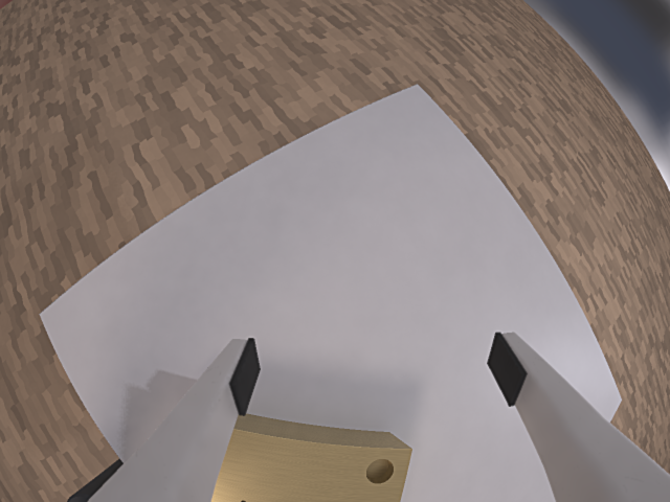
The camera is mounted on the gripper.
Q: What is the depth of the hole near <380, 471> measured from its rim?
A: 15 mm
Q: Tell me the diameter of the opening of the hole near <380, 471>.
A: 29 mm
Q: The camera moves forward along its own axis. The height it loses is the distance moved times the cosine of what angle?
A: 19°
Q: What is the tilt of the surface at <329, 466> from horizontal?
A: 0°
